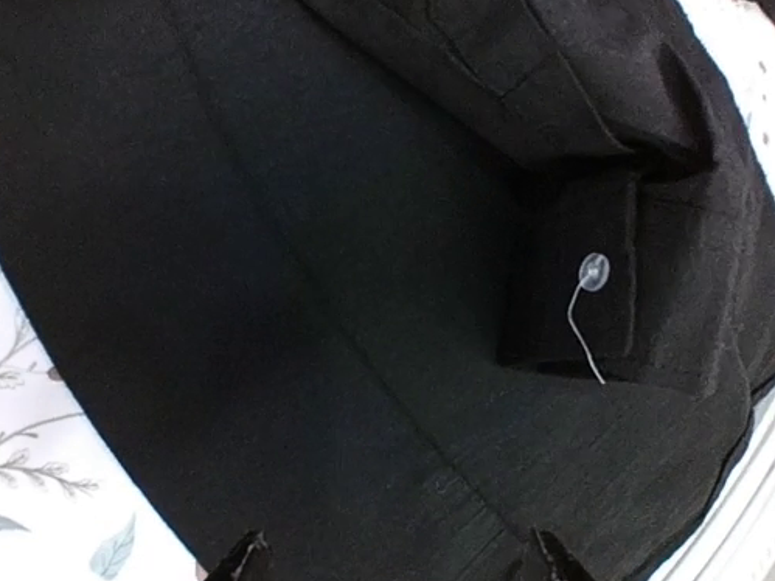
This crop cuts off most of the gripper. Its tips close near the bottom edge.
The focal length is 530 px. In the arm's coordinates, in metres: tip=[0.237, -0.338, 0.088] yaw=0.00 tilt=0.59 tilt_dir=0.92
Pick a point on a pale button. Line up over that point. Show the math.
Pale button: pixel (592, 274)
Spot straight below the gripper: (307, 449)
Error right in the image ~ 0.075 m
Error up in the image ~ 0.057 m
Image right, in the arm's axes = (cos(yaw), sin(yaw)) = (cos(0.00), sin(0.00)) = (1.000, 0.000)
Image up, in the arm's axes = (-sin(yaw), cos(yaw)) = (0.000, 1.000)
Move = error right * image right + error up * image up = 0.075 * (1.000, 0.000) + 0.057 * (0.000, 1.000) = (0.075, 0.057) m
New position = tip + move = (0.237, -0.338) + (0.075, 0.057) = (0.312, -0.281) m
Distance to move = sqrt(0.075**2 + 0.057**2) = 0.094 m
Lined up to begin with (within 0.02 m)? 0.094 >= 0.02, so no
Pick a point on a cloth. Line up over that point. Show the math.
Cloth: pixel (395, 547)
Spot straight below the gripper: (307, 449)
Error right in the image ~ 0.031 m
Error up in the image ~ -0.042 m
Image right, in the arm's axes = (cos(yaw), sin(yaw)) = (cos(0.00), sin(0.00)) = (1.000, 0.000)
Image up, in the arm's axes = (-sin(yaw), cos(yaw)) = (0.000, 1.000)
Move = error right * image right + error up * image up = 0.031 * (1.000, 0.000) + (-0.042) * (0.000, 1.000) = (0.031, -0.042) m
New position = tip + move = (0.237, -0.338) + (0.031, -0.042) = (0.268, -0.380) m
Distance to move = sqrt(0.031**2 + (-0.042)**2) = 0.052 m
Lined up to begin with (within 0.02 m)? 0.052 >= 0.02, so no
